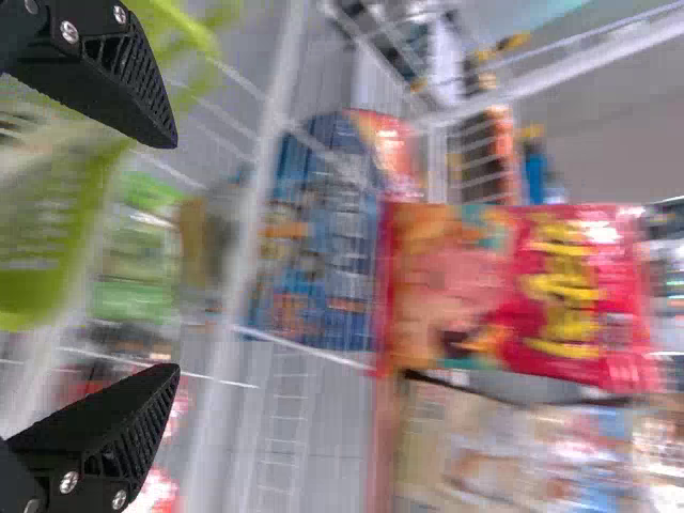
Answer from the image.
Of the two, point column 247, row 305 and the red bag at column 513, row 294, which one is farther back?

Point column 247, row 305

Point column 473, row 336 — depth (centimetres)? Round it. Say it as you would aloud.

Thirty-four centimetres

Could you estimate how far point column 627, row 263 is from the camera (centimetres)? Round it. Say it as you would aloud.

Thirty-four centimetres

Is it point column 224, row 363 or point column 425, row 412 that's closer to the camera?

Point column 224, row 363

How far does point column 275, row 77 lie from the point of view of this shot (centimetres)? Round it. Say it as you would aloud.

Thirty-two centimetres

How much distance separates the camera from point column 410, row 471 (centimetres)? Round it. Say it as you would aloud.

Thirty-one centimetres

